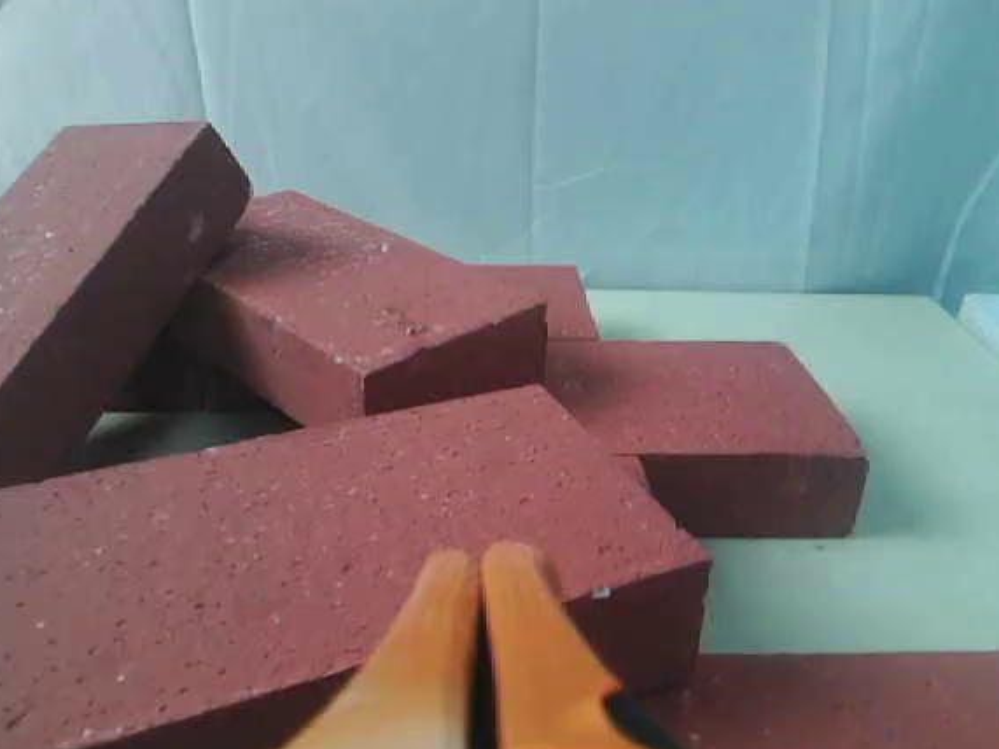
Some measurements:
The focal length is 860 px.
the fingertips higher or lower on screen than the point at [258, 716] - higher
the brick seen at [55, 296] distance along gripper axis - 28.2cm
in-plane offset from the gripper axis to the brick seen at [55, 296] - left: 19.3cm / down: 2.9cm
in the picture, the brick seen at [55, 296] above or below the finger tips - above
